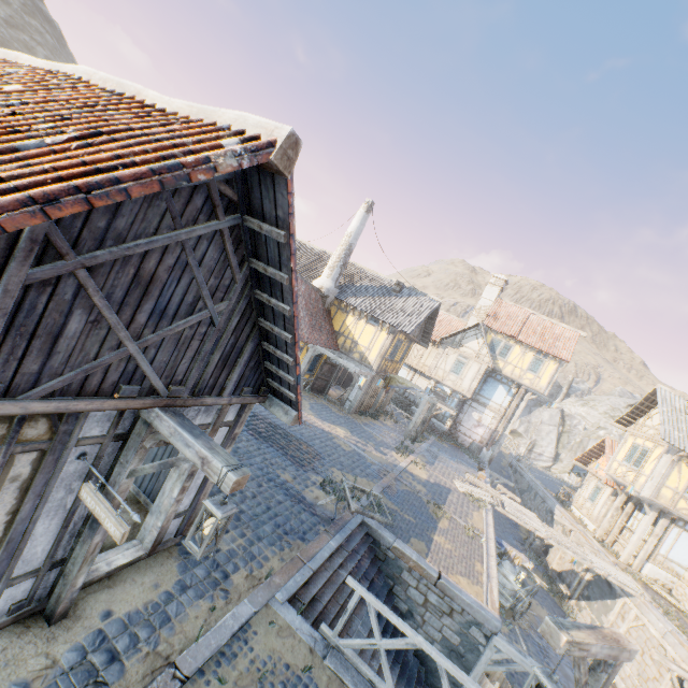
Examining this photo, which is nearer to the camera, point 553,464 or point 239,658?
point 239,658

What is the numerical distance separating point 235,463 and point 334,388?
72.7 feet

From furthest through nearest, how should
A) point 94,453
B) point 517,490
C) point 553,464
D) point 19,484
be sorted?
1. point 553,464
2. point 517,490
3. point 94,453
4. point 19,484

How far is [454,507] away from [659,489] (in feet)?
40.5

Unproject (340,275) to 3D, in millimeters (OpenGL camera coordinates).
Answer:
(-236, 4285, -21594)

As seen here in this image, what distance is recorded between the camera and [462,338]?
2934 centimetres

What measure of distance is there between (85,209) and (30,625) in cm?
506

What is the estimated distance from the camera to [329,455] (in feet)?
43.4

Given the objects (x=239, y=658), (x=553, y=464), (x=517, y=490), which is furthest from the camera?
(x=553, y=464)

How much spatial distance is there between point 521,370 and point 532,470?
16.1 metres

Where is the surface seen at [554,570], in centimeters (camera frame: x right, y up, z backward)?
(1314, -1415, -2152)

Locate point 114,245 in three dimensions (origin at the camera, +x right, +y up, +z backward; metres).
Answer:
(-1.86, 0.80, -2.79)

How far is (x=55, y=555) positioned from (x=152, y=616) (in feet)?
5.45

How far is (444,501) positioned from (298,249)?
19.4 meters

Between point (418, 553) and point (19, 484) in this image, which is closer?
point (19, 484)

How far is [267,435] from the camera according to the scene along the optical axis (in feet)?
39.7

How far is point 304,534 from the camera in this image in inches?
317

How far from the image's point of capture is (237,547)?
21.9 feet

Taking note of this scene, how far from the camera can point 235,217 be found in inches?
142

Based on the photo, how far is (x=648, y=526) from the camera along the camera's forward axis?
1852 cm

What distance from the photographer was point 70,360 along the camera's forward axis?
292 centimetres

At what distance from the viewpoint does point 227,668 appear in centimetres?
463

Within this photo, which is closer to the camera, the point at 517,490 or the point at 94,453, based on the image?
the point at 94,453
